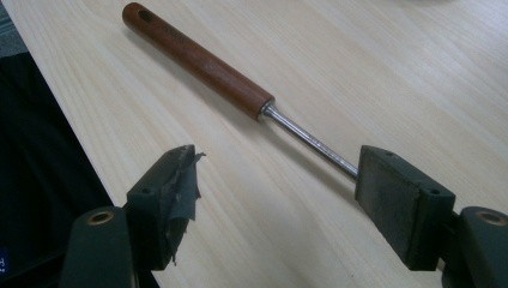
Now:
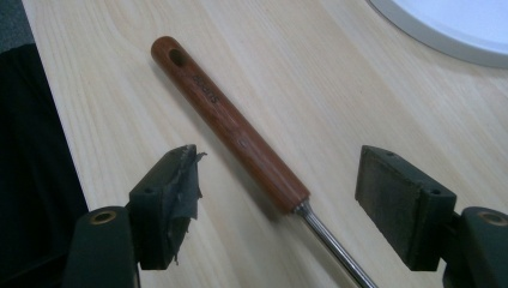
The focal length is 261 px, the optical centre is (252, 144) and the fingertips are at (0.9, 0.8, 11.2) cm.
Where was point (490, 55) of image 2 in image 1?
out of view
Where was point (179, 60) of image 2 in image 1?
[147, 17]
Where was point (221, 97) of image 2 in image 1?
[187, 38]
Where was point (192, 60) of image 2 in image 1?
[158, 17]
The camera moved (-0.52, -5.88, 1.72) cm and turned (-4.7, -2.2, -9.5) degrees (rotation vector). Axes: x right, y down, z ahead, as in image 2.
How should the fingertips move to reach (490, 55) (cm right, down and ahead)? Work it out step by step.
Same point in image 1: out of view, so can't triangulate
Depth ~ 17.6 cm
Right of the camera ~ 16.2 cm
Down from the camera ~ -6.1 cm
From the fingertips = (right, down, depth) - fingertips = (16.2, -6.1, 17.6) - (0.9, 0.8, 11.2) = (15.3, -6.9, 6.4) cm
Would the fingertips close on that exact spot? no
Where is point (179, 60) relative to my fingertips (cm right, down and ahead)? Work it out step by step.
Same point in image 1: (147, 17)
Lens distortion: small
Corrected for the turn = (147, 17) rotated by (4.7, 2.2, 9.5) degrees = (179, -24)
Shift in y = -24 - 60 = -84 px
Pixels from centre = -24 - 144 = -168 px
Depth = (focal length * move down - pixels from centre * move ahead) / shift = (261 * (-5.88) - (-168) * 1.72) / (-84) = (-1534.68 - (-288.96)) / (-84) = -1245.72 / (-84) = 14.8 cm
Right of the camera = (x - centre x) * depth / focal length = (179 - 252) * 14.8 / 261 = -4.1 cm
Down from the camera = (y - centre y) * depth / focal length = (60 - 144) * 14.8 / 261 = -4.8 cm
From the fingertips = (right, down, depth) - fingertips = (-4.1, -4.8, 14.8) - (0.9, 0.8, 11.2) = (-5.0, -5.6, 3.6) cm
Would the fingertips close on that exact spot? no
